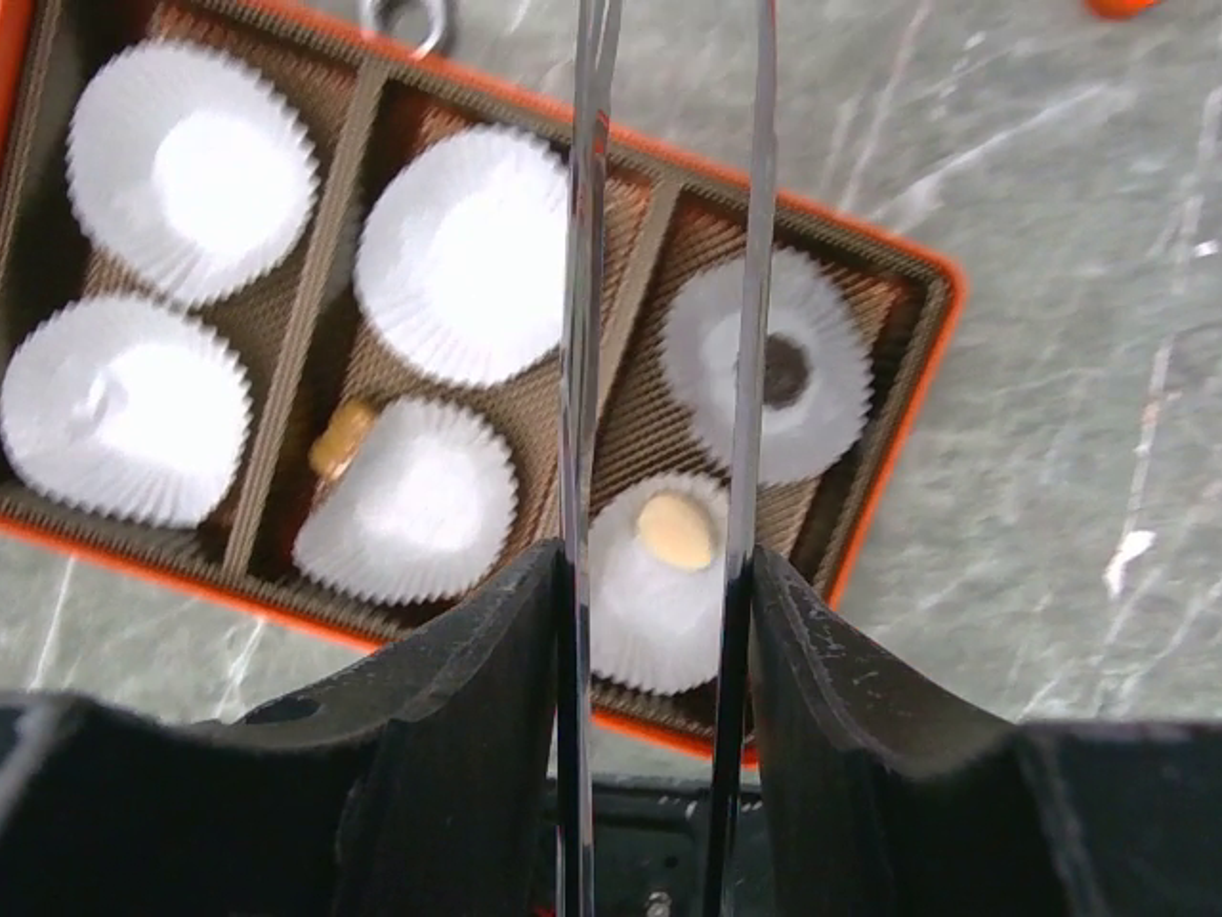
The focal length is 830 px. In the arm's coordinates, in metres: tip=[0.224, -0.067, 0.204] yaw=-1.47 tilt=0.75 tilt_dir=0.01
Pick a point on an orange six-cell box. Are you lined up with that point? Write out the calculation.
Orange six-cell box: at (927, 365)
Going straight down, the gripper lands at: (645, 446)
Gap right in the picture ≈ 0.096 m
Gap up in the picture ≈ 0.033 m
Picture right, in the arm's axes = (cos(yaw), sin(yaw)) = (cos(-1.47), sin(-1.47)) = (0.101, -0.995)
Picture up, in the arm's axes = (-sin(yaw), cos(yaw)) = (0.995, 0.101)
Move = gap right * picture right + gap up * picture up = 0.096 * (0.101, -0.995) + 0.033 * (0.995, 0.101) = (0.043, -0.092) m
New position = tip + move = (0.224, -0.067) + (0.043, -0.092) = (0.267, -0.159) m
Distance to move = sqrt(0.043^2 + (-0.092)^2) = 0.102 m
Lined up (within 0.02 m)? 0.102 >= 0.02, so no
